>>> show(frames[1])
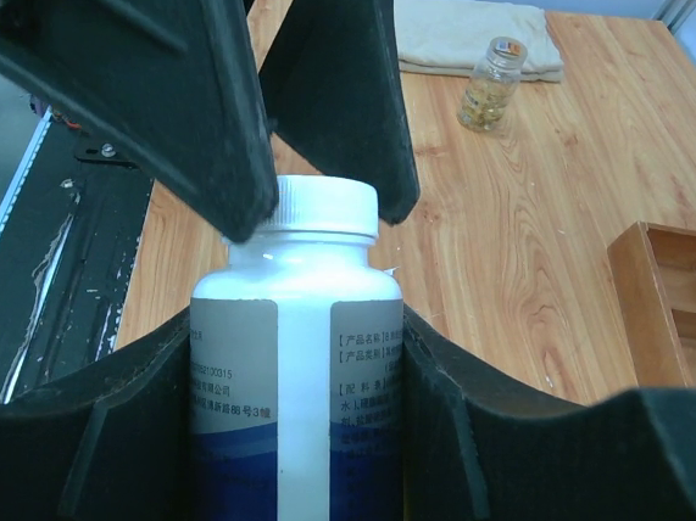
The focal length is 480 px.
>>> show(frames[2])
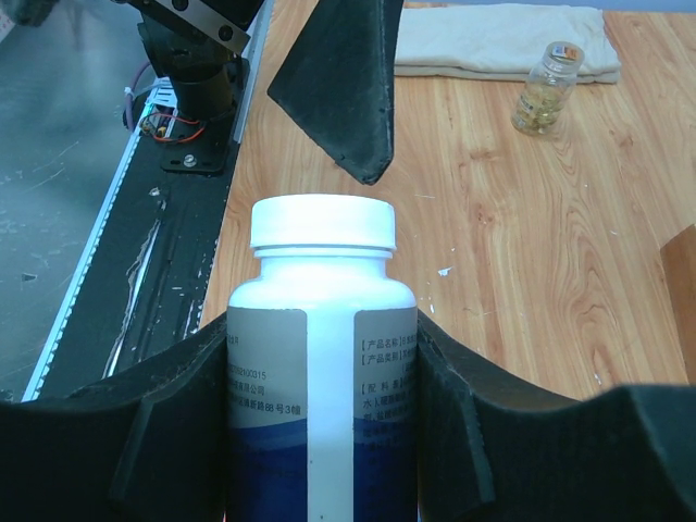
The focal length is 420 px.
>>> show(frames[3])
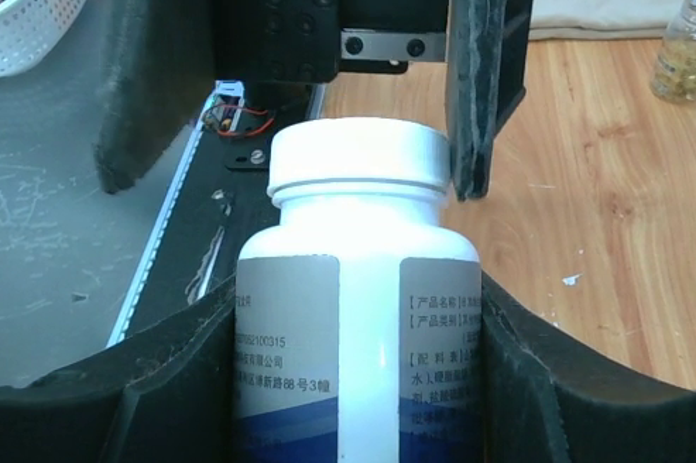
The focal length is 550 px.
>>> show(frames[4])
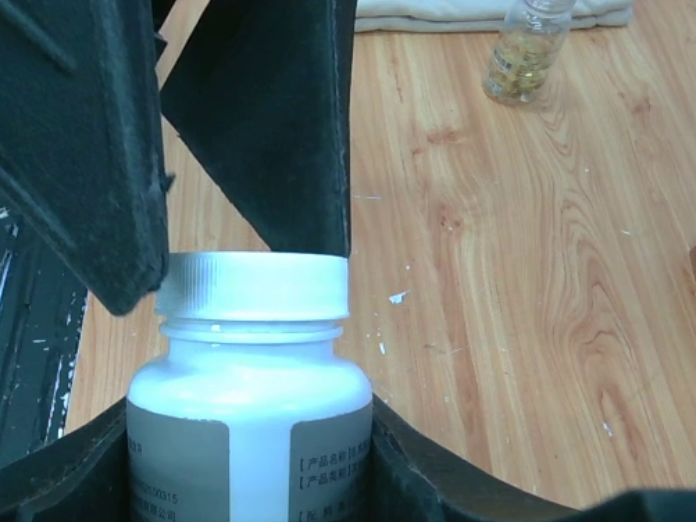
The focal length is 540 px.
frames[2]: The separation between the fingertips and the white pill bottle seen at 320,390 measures 0.060 m.
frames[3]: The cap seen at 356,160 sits 0.098 m from the camera.
